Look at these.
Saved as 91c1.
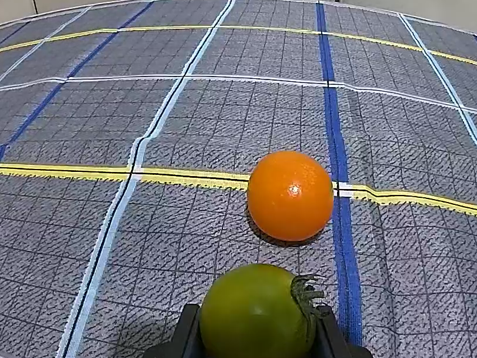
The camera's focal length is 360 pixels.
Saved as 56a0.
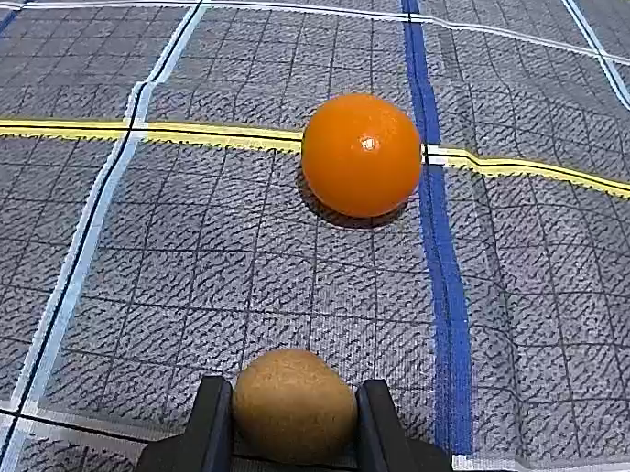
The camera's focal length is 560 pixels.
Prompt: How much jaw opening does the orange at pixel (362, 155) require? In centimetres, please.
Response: About 3.4 centimetres.

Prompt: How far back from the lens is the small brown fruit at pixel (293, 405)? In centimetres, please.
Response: About 10.7 centimetres.

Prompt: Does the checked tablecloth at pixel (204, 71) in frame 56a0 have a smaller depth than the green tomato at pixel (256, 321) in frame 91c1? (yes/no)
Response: No.

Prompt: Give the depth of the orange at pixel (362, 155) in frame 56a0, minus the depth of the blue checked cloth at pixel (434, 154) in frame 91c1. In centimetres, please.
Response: -4.3 centimetres.

